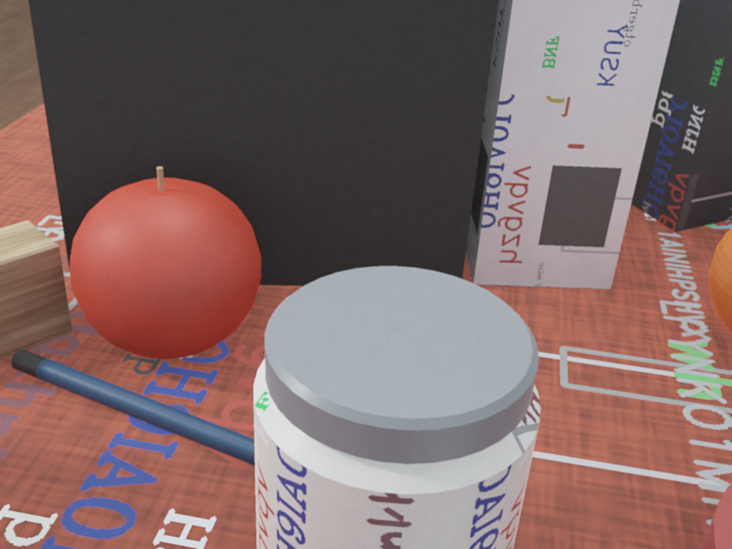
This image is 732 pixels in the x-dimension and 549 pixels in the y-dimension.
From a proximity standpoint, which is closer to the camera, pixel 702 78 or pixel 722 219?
pixel 702 78

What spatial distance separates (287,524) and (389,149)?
0.212m

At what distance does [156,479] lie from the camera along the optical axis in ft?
1.033

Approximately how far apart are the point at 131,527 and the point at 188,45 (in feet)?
0.665

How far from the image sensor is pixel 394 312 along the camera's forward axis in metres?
0.244

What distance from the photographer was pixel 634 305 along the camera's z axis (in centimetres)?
43.6

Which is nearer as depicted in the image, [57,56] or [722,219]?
[57,56]

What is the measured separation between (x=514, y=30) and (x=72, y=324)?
0.244 meters

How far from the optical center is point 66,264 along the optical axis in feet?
1.449

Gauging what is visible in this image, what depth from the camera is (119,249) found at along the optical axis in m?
0.334

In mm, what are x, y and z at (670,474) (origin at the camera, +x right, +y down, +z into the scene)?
(120, 79, 331)

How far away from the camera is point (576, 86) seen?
1.279 feet

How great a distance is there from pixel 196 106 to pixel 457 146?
122 millimetres

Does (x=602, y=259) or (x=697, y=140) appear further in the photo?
(x=697, y=140)

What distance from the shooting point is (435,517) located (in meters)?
0.216

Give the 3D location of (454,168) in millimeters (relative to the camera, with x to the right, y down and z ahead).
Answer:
(43, -51, 405)

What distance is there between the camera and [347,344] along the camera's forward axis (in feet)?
0.751

